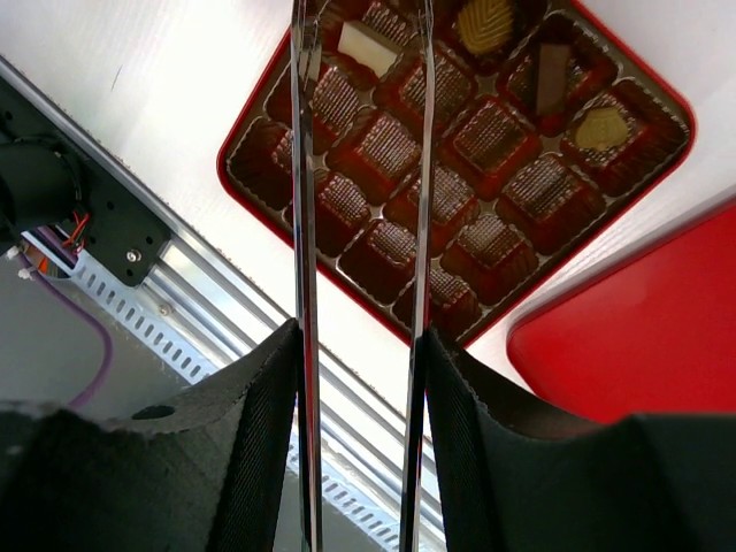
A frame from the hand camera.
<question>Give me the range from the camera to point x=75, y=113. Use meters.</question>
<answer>Approximately 0.334 meters.</answer>
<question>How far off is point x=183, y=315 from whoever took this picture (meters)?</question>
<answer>Approximately 0.384 meters.</answer>
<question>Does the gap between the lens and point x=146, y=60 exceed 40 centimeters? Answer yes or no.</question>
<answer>No.</answer>
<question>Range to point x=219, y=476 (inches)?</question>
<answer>Estimated at 2.8 inches.</answer>
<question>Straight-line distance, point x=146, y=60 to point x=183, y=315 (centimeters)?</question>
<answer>I'd say 19.8 centimeters.</answer>
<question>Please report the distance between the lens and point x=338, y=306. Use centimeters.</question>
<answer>Its depth is about 34.1 centimeters.</answer>
